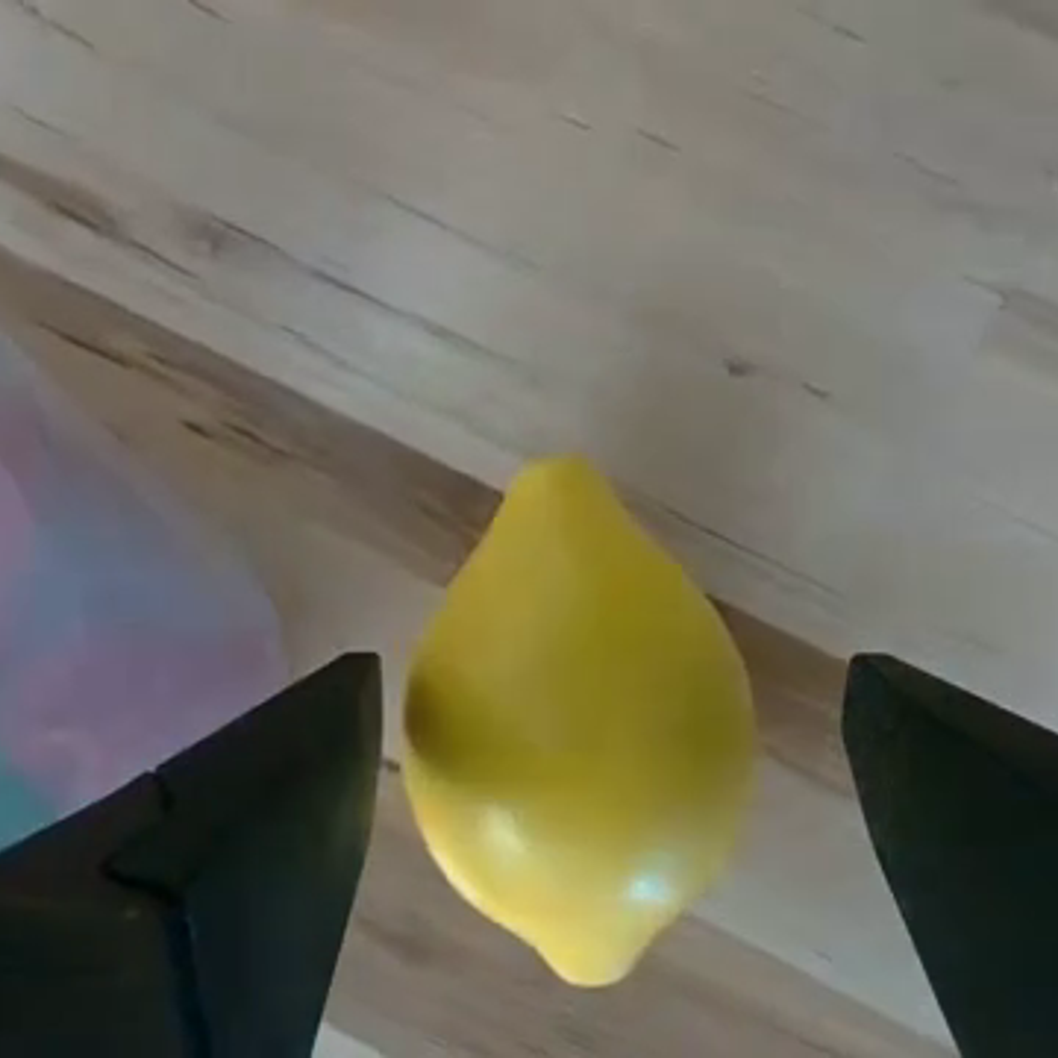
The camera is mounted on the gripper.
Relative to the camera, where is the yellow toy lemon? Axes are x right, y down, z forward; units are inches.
[0.1, 0.7, 4.0]
